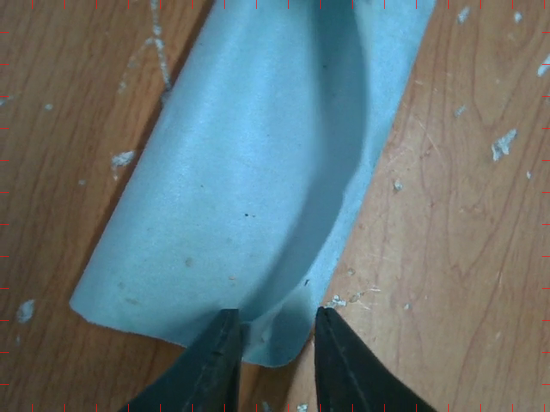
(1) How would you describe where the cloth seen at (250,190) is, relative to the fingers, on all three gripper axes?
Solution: 0.3 inches to the left, 1.4 inches up, 0.7 inches forward
